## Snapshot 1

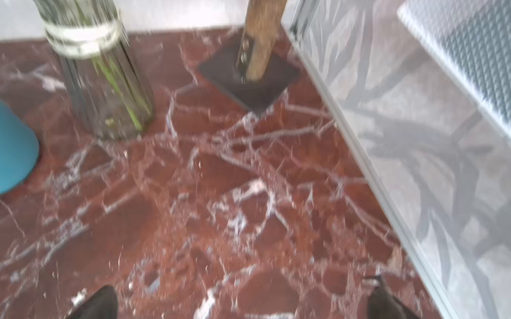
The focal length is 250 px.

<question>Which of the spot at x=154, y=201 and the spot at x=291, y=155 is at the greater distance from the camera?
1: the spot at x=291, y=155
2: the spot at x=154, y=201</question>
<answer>1</answer>
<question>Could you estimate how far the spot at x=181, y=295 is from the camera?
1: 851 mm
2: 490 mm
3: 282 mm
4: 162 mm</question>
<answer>3</answer>
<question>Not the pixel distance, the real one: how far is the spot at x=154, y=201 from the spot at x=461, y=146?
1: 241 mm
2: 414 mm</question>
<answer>2</answer>
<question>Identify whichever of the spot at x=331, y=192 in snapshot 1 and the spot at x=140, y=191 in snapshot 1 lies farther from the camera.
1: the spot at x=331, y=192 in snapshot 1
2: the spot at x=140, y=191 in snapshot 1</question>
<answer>1</answer>
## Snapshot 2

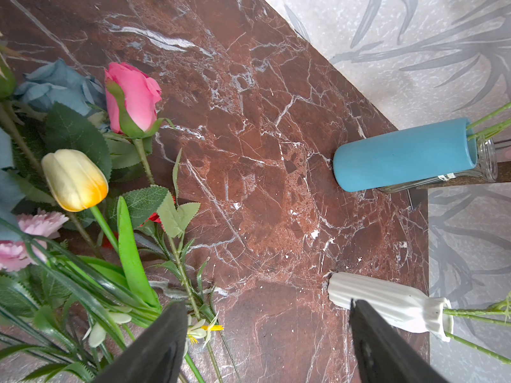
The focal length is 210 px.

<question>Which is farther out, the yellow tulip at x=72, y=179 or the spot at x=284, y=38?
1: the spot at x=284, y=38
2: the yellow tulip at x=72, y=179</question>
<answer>1</answer>
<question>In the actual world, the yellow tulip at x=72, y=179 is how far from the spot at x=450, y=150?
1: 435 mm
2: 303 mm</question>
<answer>1</answer>
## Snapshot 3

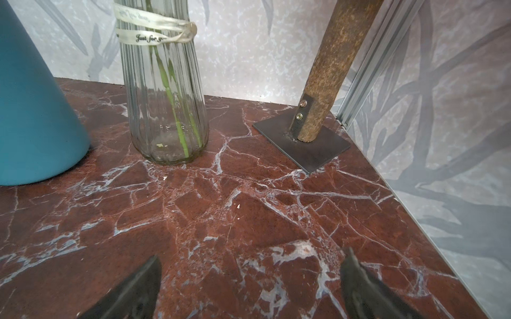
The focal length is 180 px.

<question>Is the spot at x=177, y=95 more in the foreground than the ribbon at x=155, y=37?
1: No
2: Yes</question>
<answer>1</answer>
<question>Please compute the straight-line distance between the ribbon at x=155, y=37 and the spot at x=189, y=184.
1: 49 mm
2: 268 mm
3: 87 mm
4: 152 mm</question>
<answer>4</answer>
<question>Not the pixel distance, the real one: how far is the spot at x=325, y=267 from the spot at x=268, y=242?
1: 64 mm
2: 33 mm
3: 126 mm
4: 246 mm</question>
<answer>1</answer>
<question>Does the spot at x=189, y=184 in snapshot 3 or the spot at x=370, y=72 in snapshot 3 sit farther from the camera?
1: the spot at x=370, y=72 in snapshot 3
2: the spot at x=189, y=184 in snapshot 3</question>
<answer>1</answer>
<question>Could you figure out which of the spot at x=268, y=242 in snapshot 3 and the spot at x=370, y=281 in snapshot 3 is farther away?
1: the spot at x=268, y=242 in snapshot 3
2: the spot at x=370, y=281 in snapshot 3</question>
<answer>1</answer>
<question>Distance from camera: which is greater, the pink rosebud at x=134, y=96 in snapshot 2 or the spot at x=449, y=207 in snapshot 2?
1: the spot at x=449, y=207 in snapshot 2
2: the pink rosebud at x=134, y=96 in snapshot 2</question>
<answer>1</answer>
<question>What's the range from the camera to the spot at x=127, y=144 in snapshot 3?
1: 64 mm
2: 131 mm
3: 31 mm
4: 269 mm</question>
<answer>4</answer>
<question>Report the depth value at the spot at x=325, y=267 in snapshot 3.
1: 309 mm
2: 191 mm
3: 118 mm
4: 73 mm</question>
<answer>2</answer>
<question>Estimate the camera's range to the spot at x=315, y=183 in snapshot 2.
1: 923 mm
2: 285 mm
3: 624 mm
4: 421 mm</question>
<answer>4</answer>
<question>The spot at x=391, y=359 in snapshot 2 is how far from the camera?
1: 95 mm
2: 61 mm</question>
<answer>2</answer>
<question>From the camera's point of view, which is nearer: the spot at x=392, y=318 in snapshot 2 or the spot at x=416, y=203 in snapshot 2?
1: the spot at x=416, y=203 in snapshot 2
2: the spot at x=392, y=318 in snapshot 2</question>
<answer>2</answer>
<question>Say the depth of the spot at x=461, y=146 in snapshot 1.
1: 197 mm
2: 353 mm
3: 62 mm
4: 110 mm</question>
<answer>2</answer>
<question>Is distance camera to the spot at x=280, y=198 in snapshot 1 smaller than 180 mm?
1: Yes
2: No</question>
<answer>2</answer>
